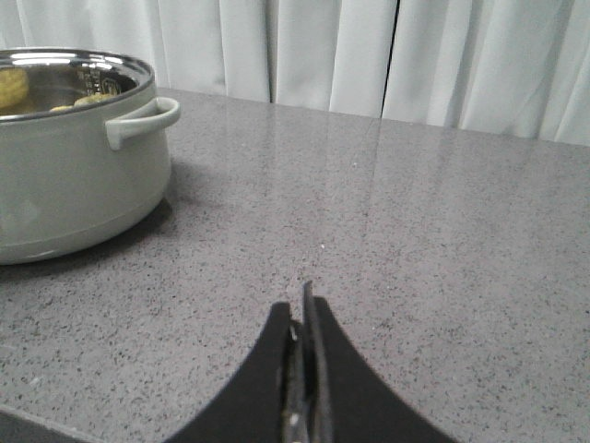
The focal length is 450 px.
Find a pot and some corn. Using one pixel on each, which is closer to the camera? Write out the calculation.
Pot: at (85, 166), depth: about 35.9 cm
Corn: at (13, 77), depth: about 48.7 cm
Compare the depths: 35.9 < 48.7
Closer: pot
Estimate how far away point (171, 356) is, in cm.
31.3
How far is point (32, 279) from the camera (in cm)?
37.6
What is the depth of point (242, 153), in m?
0.622
